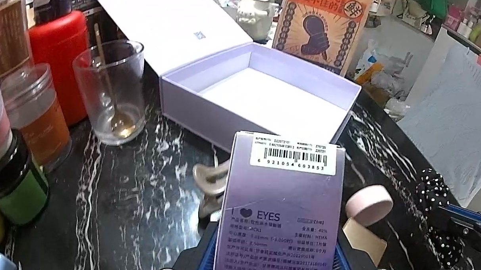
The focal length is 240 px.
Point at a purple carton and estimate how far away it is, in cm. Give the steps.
Pixel: (282, 198)
Edge pixels: (219, 228), (335, 247)
Apparent size = √((335 − 219)² + (247 − 228)²) = 118 px
Actual size ≈ 4.9 cm
Depth = focal length × actual size ÷ apparent size = 240 × 4.9 ÷ 118 = 10.0 cm
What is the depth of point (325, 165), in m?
0.104
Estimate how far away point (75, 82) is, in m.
0.229
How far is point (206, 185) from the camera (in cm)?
19.9
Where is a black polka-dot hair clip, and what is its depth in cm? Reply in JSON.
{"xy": [432, 192], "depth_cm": 18.9}
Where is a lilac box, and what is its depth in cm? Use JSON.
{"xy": [223, 85], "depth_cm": 38.9}
